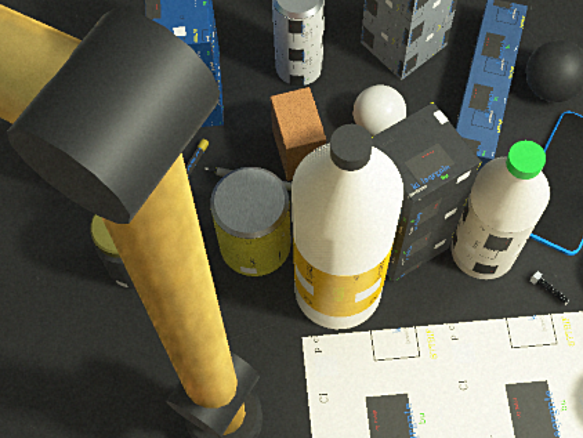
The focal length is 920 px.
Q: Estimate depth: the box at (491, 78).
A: 99.2 cm
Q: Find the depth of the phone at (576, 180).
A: 97.5 cm
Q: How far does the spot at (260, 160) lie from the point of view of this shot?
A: 99.9 cm
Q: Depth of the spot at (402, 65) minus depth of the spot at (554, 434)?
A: 13.3 cm
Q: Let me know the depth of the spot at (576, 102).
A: 102.2 cm
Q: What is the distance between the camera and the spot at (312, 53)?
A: 98.0 cm
